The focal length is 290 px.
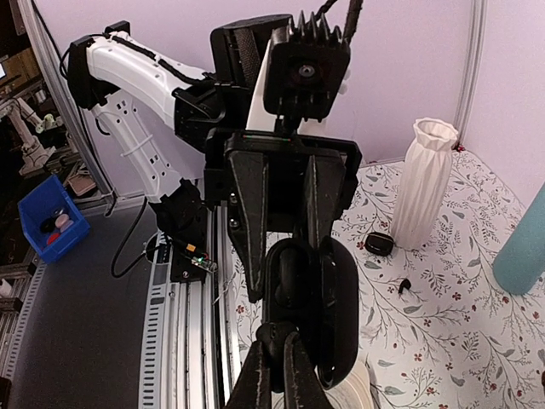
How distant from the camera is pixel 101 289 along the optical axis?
0.518 metres

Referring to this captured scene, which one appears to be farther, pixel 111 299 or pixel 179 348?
pixel 111 299

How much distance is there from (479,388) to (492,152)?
60.4 centimetres

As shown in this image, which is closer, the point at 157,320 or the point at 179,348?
the point at 179,348

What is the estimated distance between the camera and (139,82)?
0.293 m

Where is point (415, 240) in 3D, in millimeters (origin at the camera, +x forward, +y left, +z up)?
(487, -259, -69)

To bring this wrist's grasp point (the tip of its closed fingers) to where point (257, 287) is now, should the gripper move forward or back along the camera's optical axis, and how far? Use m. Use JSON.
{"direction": "forward", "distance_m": 0.032}

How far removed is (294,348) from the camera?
0.083 meters

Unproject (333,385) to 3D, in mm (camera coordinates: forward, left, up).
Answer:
(98, -24, -72)

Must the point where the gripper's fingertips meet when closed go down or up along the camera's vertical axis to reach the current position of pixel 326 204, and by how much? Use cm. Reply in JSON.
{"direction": "up", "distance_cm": 5.2}

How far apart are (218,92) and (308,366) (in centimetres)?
23.6

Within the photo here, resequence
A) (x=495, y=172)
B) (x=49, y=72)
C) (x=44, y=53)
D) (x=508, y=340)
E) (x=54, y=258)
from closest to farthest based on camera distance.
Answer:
(x=508, y=340), (x=44, y=53), (x=49, y=72), (x=54, y=258), (x=495, y=172)

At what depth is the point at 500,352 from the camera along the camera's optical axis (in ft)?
1.069

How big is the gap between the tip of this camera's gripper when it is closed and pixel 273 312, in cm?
2.1

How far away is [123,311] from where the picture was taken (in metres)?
0.477

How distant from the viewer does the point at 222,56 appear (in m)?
0.223

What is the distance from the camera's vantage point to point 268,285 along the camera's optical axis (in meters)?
0.120

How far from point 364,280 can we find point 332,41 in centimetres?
44.3

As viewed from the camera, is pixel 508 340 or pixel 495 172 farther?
pixel 495 172

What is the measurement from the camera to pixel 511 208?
537 millimetres

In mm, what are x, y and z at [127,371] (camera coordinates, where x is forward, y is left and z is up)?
(387, 245, -282)

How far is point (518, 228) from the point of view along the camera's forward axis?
0.365 m

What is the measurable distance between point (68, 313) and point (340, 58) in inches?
25.76

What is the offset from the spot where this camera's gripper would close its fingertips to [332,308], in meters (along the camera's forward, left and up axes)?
(0.012, -0.021, 0.012)

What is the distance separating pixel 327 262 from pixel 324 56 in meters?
0.086

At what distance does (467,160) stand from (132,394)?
938mm

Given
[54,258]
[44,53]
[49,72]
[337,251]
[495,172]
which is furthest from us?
[495,172]
